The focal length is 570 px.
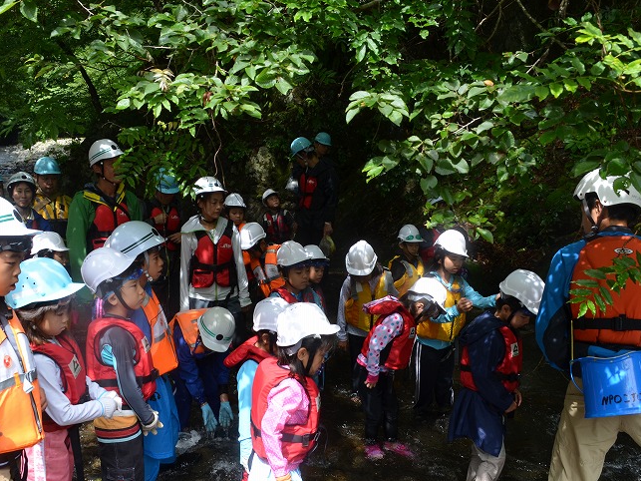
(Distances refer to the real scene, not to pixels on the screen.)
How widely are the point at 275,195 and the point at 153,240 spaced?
13.3 ft

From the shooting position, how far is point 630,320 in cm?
342

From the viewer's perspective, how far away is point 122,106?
3.28 meters

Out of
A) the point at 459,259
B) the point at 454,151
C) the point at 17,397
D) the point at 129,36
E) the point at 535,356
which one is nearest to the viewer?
the point at 17,397

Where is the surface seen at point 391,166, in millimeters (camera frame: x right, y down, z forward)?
(371, -392, 3057)

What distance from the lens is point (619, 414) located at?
131 inches

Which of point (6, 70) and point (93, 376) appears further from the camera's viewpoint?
point (6, 70)

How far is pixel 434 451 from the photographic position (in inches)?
208

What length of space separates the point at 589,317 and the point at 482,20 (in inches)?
84.5

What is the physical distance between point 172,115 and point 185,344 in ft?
8.94

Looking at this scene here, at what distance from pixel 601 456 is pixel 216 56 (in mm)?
3559

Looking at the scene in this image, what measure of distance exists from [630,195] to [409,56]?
5.62 metres

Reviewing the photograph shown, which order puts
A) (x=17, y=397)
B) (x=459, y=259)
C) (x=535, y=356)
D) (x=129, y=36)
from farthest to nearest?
(x=535, y=356) → (x=459, y=259) → (x=129, y=36) → (x=17, y=397)

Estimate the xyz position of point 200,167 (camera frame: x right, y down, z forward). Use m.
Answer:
(-1.05, -0.64, 4.91)

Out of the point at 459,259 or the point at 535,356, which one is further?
the point at 535,356

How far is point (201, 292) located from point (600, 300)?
12.8ft

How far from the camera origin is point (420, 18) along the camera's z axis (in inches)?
169

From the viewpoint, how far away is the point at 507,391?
4160 millimetres

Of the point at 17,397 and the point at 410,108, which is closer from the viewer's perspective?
the point at 17,397

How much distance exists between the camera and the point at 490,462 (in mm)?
4227

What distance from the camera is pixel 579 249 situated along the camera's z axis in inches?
141

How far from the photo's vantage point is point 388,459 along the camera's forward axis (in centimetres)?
513

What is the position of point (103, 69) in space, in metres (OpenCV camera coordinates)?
(-2.31, -1.82, 5.93)
